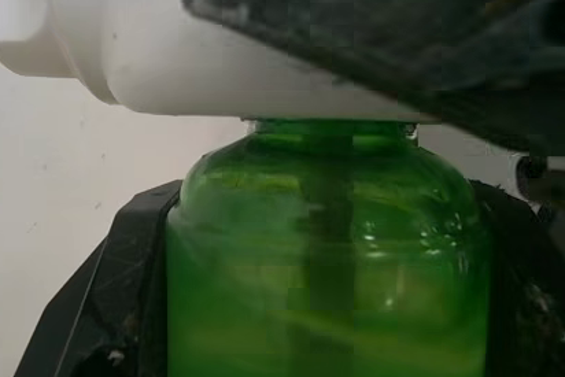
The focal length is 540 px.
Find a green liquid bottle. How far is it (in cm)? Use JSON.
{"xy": [327, 335], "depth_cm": 6.1}
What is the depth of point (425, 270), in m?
0.061
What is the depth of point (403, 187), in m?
0.066
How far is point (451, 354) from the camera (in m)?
0.063
